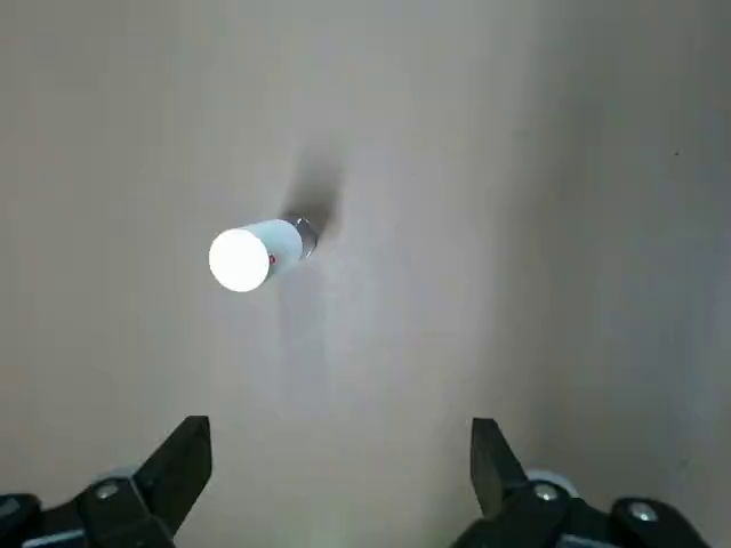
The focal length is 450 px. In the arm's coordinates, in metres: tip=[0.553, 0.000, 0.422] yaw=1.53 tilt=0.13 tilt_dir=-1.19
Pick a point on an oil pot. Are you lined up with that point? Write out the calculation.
Oil pot: at (252, 252)
Going straight down, the gripper lands at: (405, 261)
Offset right in the picture: about -0.132 m
Offset up in the picture: about 0.031 m
Picture right, in the arm's axes = (cos(yaw), sin(yaw)) = (cos(1.53), sin(1.53)) = (0.041, 0.999)
Picture up, in the arm's axes = (-sin(yaw), cos(yaw)) = (-0.999, 0.041)
Move = offset right * picture right + offset up * picture up = -0.132 * (0.041, 0.999) + 0.031 * (-0.999, 0.041) = (-0.036, -0.131) m
Target = tip + move = (0.553, 0.000) + (-0.036, -0.131) = (0.517, -0.131) m
Length of the move = sqrt((-0.036)^2 + (-0.131)^2) = 0.136 m
Lined up (within 0.02 m)? 0.136 >= 0.02, so no
